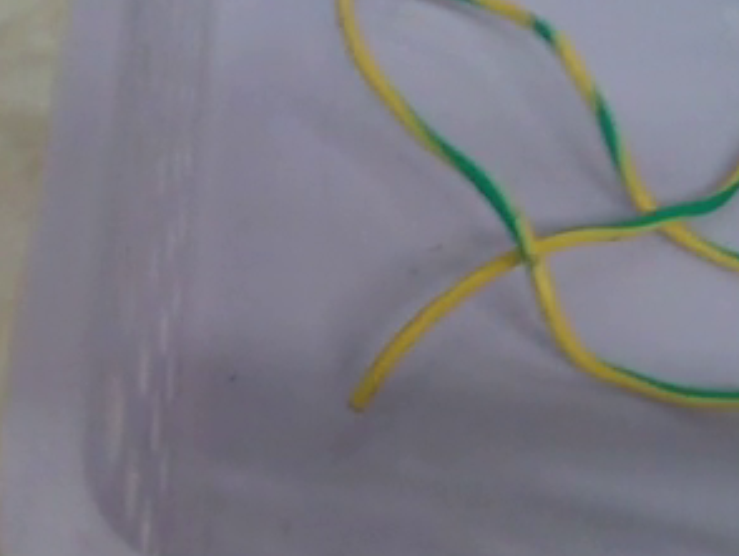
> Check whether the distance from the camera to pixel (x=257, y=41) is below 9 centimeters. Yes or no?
no
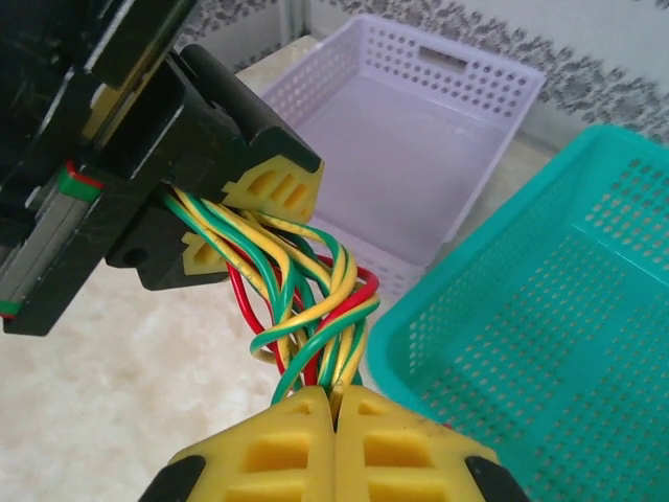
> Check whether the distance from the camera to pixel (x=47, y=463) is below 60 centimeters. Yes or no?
yes
